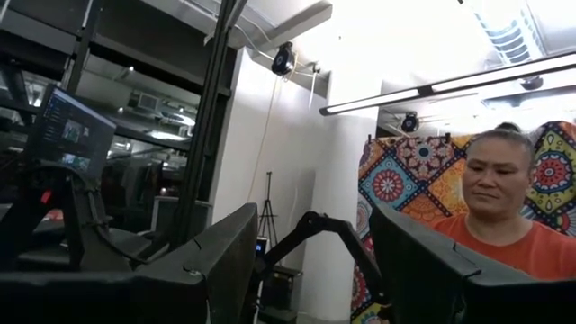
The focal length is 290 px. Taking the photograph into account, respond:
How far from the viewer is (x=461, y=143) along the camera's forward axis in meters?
1.816

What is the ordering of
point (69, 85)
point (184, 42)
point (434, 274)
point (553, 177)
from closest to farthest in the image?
point (434, 274), point (553, 177), point (69, 85), point (184, 42)

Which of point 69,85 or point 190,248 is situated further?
point 69,85

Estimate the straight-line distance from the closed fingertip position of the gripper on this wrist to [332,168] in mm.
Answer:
3482

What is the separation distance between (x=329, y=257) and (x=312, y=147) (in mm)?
1422

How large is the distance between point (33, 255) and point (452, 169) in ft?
6.763

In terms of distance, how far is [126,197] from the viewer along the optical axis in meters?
3.440

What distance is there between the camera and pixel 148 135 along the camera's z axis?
3.532 metres

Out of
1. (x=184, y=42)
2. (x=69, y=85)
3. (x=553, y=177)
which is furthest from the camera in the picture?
(x=184, y=42)

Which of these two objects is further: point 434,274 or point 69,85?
point 69,85

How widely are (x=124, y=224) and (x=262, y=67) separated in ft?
8.287

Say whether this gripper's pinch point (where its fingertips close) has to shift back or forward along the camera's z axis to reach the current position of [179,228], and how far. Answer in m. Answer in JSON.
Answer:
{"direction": "forward", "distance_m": 0.665}

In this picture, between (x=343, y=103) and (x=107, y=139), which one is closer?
(x=107, y=139)

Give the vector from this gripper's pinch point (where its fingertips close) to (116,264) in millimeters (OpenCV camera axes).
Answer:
(-247, 115, 284)

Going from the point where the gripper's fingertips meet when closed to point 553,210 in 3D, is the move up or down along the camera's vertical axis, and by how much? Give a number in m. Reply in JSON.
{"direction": "down", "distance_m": 0.200}

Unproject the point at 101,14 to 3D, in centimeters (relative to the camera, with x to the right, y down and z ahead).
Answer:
(-198.4, -157.9, 303.1)

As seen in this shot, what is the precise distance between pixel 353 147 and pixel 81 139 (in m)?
2.795

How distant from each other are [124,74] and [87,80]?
1.263 feet

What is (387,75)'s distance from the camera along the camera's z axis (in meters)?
3.653

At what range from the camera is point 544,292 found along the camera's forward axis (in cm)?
4.0

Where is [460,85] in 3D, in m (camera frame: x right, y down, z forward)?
(1.422, -0.674, 2.429)

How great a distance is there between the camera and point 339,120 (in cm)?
360.8

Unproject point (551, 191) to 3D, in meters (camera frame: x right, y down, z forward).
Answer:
(1.292, 0.128, 1.434)

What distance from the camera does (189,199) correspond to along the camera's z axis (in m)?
0.793

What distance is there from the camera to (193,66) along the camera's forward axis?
3.513 m

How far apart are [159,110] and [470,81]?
3307mm

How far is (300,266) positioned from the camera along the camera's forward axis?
356.2cm
